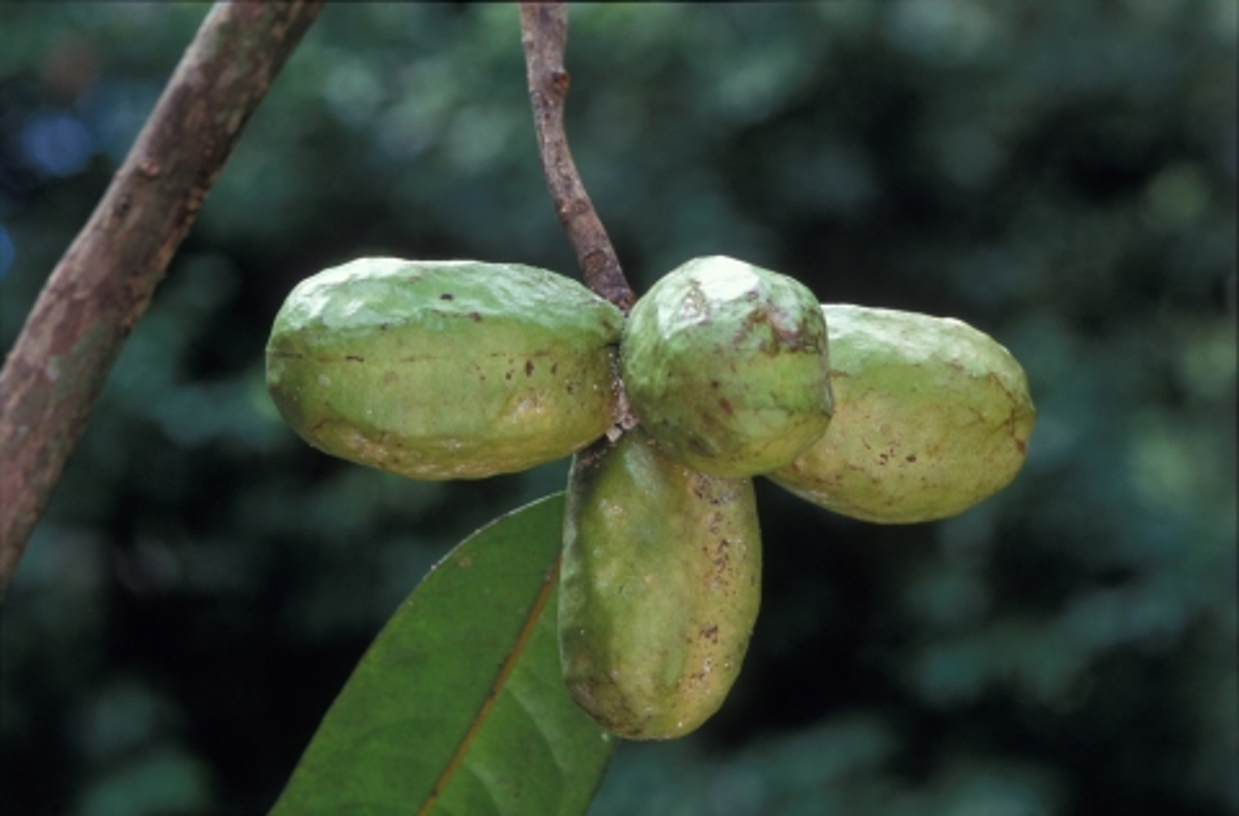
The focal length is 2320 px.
> From the image, estimate how long the cluster of green fruit at [649, 435] really is.
11.5 centimetres.
> What gripper opening do I need for the green fruit at [445, 365]?
3.3 centimetres.
> Give me the longest visible dimension of the green fruit at [445, 365].
5.2 centimetres.
> Let me know the depth of the green fruit at [445, 365].
34.8 centimetres.
